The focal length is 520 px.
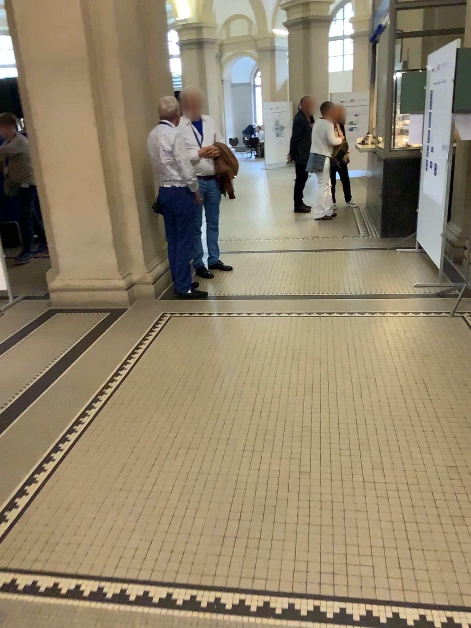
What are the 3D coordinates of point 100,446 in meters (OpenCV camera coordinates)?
(-0.66, 0.65, 2.55)

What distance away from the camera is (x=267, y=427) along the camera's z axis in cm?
263

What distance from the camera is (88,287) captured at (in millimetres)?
4574

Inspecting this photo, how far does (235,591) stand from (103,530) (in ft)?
1.97

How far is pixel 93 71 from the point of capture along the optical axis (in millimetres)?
4027

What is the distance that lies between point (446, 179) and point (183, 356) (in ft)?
8.86

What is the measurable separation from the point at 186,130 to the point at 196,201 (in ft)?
1.93

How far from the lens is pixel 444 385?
2.91m

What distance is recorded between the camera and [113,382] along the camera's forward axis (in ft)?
10.5

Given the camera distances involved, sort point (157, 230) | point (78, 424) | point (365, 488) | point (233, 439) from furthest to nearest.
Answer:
point (157, 230)
point (78, 424)
point (233, 439)
point (365, 488)

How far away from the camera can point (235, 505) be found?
2.10 meters

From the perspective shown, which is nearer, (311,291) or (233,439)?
(233,439)

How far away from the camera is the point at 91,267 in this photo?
453cm

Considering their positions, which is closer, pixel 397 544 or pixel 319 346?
pixel 397 544

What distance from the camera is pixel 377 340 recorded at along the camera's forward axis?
3.55 metres

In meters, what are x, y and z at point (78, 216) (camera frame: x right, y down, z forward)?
(-1.33, -0.81, 4.40)

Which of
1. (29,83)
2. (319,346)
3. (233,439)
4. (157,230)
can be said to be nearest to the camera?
(233,439)

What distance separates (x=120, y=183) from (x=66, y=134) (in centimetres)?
55

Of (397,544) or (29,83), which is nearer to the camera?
(397,544)

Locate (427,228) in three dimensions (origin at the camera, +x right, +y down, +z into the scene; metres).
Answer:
(1.77, -0.78, 4.87)

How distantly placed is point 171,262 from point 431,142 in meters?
2.48

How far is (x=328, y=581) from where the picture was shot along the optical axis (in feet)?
5.67

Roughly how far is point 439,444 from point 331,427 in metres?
0.50
